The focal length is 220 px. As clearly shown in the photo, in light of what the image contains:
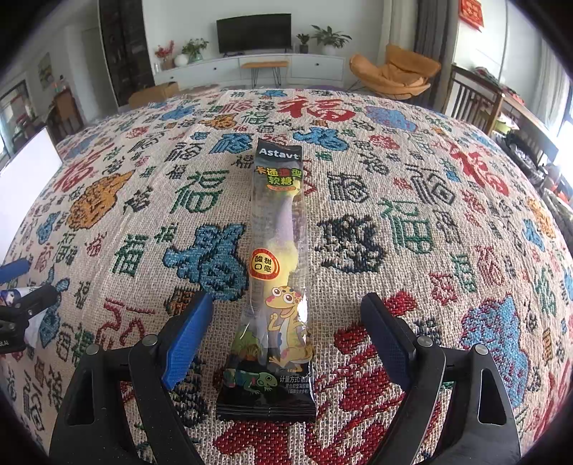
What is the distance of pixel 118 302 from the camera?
0.372ft

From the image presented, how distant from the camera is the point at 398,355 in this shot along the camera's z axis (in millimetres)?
65

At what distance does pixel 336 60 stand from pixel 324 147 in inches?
99.62

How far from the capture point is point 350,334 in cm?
10.6

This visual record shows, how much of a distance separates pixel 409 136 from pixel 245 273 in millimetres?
288

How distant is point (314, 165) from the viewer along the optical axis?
0.20m

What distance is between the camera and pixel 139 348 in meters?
0.06

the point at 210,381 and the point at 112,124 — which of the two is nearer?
the point at 210,381

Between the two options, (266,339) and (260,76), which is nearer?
(266,339)

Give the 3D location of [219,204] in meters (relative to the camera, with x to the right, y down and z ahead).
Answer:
(-0.050, -0.025, 0.166)

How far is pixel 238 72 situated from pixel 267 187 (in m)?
2.68

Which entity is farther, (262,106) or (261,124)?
(262,106)

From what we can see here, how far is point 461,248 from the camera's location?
13.8cm

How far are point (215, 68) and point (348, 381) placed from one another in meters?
2.91

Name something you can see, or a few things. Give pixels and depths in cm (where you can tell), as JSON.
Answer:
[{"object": "cartoon lizard", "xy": [288, 328], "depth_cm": 9.4}, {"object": "flower packet", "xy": [14, 295]}]

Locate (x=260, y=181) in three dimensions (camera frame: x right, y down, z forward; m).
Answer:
(-0.016, -0.038, 0.146)

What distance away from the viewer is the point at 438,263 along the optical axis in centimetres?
13.1

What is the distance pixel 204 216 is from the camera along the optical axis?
158 millimetres
